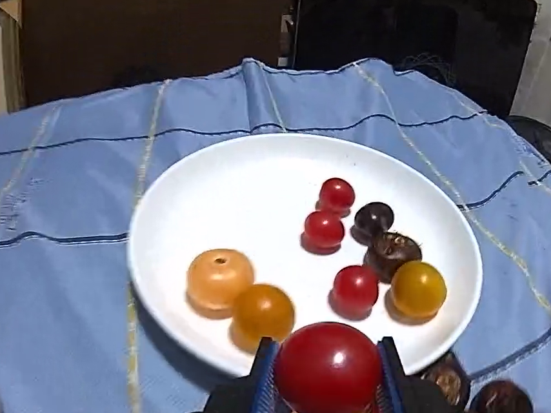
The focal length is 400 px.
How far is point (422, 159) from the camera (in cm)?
44.7
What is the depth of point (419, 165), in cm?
43.1
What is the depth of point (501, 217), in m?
0.371
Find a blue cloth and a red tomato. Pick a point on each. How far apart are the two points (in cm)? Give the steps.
Blue cloth: pixel (35, 192), depth ≈ 31.2 cm
Red tomato: pixel (325, 367), depth ≈ 10.1 cm
Gap across the image ≈ 29.9 cm
Depth gap = 31.2 − 10.1 = 21.1 cm
Distance = √(gap across the image² + depth gap²) = √(29.9² + 21.1²) = 36.6 cm
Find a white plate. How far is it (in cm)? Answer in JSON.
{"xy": [246, 195], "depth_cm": 33.6}
